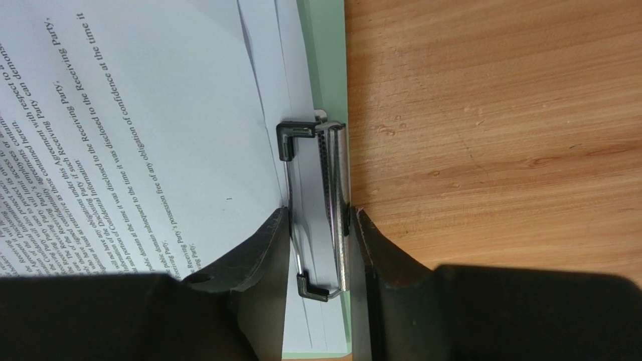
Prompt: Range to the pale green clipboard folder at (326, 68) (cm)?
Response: Roughly 11.9 centimetres from the viewpoint.

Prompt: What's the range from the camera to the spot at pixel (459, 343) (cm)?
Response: The spot at pixel (459, 343) sits about 3.1 centimetres away.

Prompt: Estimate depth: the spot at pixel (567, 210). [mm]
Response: Roughly 151 millimetres from the viewpoint.

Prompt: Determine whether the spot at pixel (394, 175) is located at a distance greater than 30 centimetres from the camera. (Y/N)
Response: N

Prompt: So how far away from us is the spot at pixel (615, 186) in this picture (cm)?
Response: The camera is 14.4 centimetres from the spot at pixel (615, 186).

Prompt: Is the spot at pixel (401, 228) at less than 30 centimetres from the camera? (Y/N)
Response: Y

